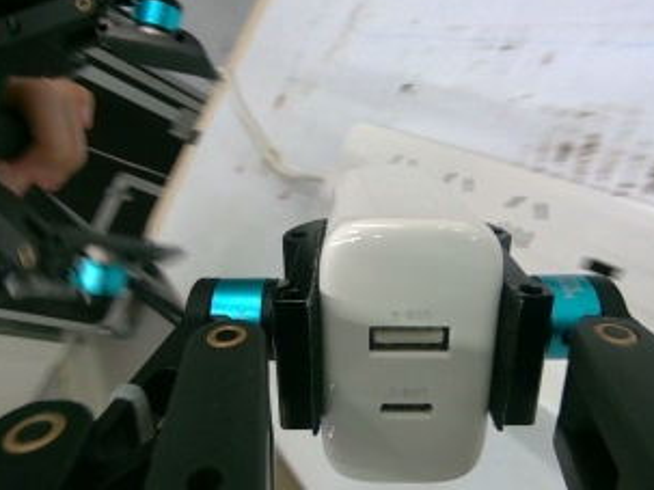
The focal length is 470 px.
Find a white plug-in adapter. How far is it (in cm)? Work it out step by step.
Pixel: (411, 253)
Edges: (324, 323), (495, 323)
Size in the image = 495 - 324 = 171 px
Physical size ~ 2.9 cm
Depth = focal length * physical size / size in the image = 470 * 2.9 / 171 = 8.0 cm
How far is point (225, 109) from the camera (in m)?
0.544
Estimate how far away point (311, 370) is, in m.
0.080
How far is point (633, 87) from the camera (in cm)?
22.0
